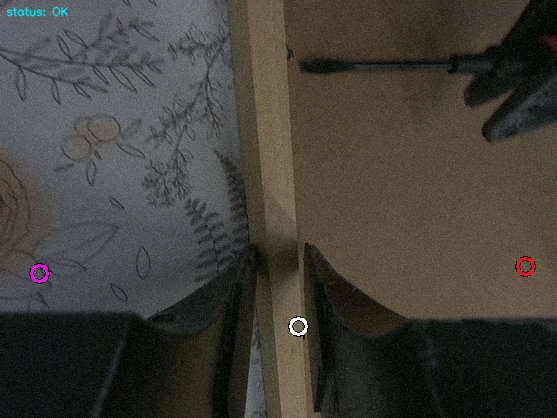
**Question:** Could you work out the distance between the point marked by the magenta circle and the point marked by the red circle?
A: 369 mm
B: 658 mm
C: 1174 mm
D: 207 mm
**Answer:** A: 369 mm

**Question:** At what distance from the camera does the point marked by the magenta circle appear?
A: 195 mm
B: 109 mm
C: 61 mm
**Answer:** B: 109 mm

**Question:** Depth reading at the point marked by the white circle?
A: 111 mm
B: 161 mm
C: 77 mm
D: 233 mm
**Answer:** B: 161 mm

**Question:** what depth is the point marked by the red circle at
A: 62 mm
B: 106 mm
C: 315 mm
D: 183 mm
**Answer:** C: 315 mm

